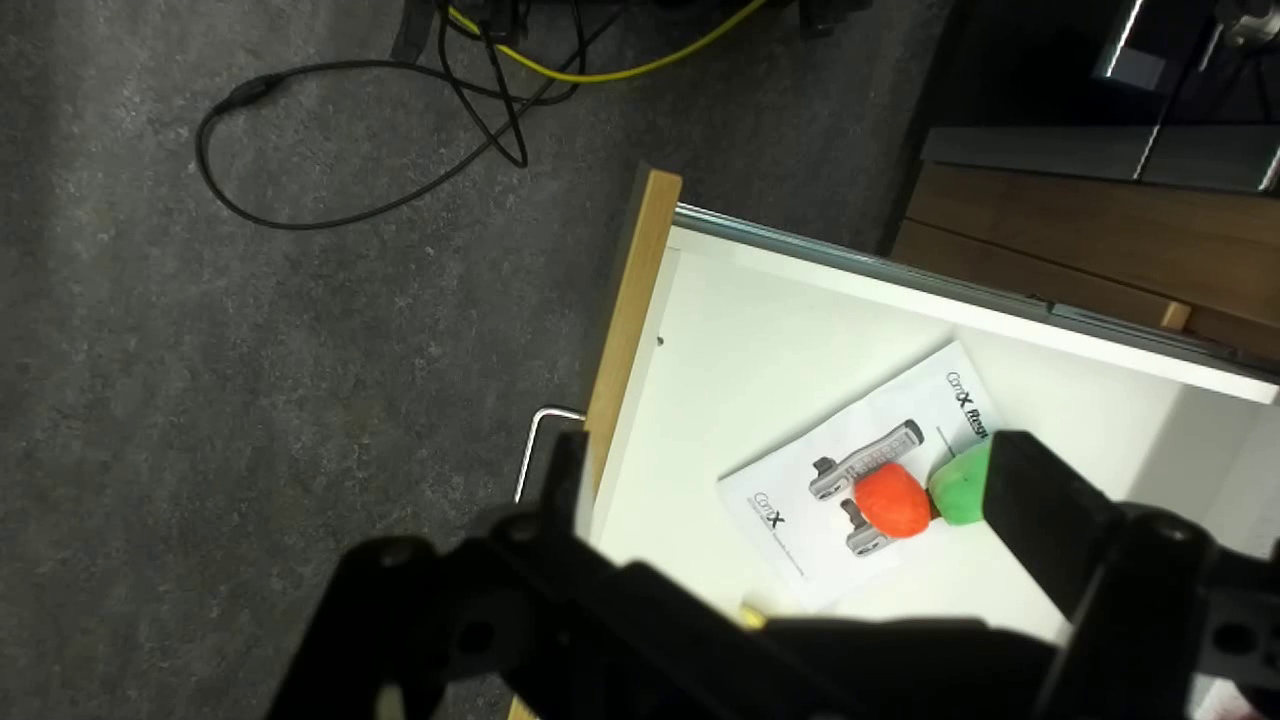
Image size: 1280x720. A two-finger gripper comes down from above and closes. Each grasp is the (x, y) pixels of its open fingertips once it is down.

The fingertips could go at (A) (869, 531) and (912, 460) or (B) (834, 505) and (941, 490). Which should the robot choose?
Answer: A

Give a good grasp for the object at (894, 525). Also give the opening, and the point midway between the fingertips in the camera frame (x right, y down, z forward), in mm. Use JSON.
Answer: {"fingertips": [[851, 520], [927, 470]], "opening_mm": 68, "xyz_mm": [186, 102, 554]}

